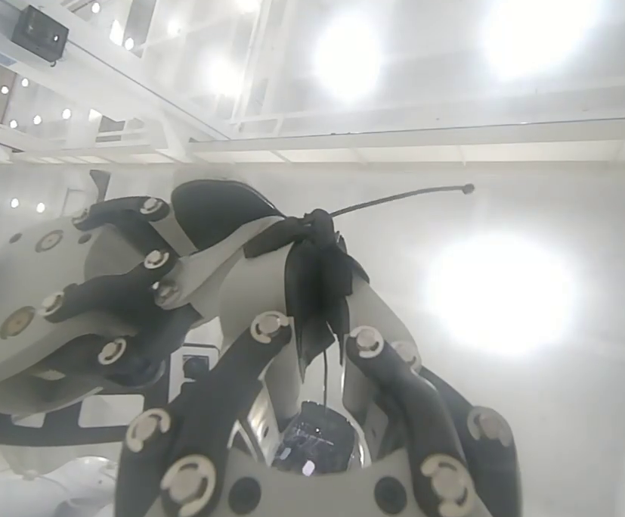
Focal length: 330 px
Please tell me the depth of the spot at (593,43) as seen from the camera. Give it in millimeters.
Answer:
1977 mm.
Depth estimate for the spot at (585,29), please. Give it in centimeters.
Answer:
200.0 cm.
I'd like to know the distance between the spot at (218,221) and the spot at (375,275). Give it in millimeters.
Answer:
2575 mm.
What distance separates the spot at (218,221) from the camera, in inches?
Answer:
6.5 in.
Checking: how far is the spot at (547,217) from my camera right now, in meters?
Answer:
2.015 m.
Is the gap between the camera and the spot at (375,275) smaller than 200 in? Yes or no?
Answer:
Yes.
